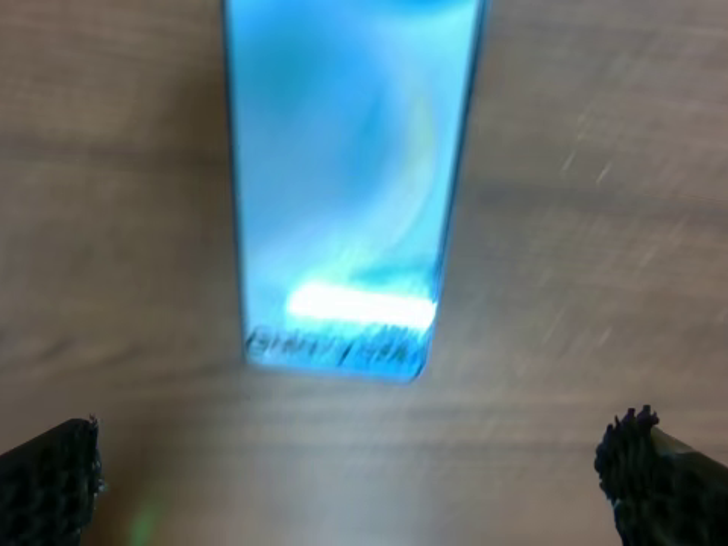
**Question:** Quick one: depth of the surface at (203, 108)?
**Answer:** 16.4 centimetres.

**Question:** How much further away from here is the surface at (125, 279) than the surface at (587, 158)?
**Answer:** 3.1 centimetres.

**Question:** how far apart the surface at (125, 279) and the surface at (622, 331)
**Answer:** 20.3 centimetres.

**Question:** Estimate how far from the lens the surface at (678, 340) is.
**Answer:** 20.2 centimetres.

